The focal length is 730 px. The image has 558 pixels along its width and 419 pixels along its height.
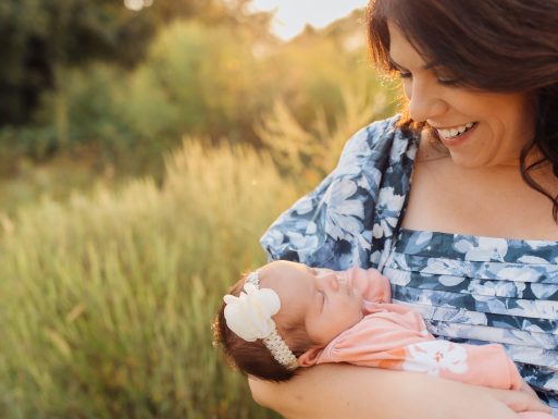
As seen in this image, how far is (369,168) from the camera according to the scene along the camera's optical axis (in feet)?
5.94

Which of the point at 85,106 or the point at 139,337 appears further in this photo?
the point at 85,106

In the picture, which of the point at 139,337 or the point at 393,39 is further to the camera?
the point at 139,337

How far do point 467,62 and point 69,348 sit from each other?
206cm

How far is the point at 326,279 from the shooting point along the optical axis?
1659 millimetres

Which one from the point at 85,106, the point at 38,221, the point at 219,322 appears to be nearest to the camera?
the point at 219,322

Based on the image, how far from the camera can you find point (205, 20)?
14.2m

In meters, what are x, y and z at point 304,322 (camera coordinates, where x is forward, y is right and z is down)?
(1.62, 0.06, 0.25)

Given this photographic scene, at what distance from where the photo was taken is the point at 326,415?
156 centimetres

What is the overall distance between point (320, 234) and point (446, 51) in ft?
1.92

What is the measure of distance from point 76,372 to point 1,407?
529 mm

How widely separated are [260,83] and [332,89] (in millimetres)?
1100

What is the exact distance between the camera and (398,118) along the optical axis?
1858 mm

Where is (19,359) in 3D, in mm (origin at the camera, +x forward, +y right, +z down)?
(3076, -1112, 643)

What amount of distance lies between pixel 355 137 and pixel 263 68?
23.3 feet

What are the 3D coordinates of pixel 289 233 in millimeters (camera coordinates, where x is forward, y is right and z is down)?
(1873, 28, 61)

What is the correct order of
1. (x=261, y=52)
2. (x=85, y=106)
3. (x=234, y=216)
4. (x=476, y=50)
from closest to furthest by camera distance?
1. (x=476, y=50)
2. (x=234, y=216)
3. (x=261, y=52)
4. (x=85, y=106)

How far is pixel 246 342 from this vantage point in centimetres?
161

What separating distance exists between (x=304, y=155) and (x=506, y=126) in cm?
448

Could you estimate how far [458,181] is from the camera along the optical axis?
1739mm

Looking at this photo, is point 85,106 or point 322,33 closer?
point 322,33

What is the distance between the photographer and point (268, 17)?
1039 cm

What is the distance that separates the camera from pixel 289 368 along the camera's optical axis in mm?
1626
